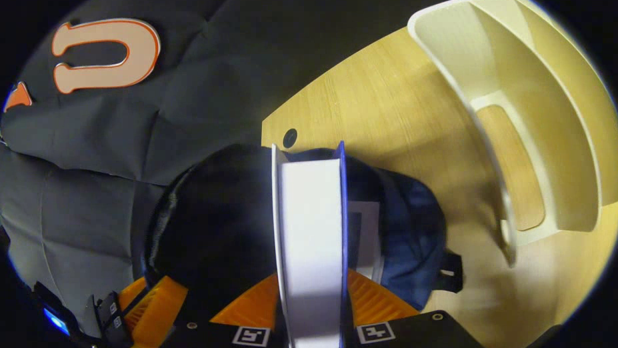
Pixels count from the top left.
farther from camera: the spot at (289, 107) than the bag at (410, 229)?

yes

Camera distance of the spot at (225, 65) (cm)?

37.6 cm

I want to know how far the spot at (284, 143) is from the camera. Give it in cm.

56.8 cm

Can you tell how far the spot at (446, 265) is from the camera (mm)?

224 mm

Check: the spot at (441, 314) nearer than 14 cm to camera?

yes

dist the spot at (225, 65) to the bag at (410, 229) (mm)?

477 mm

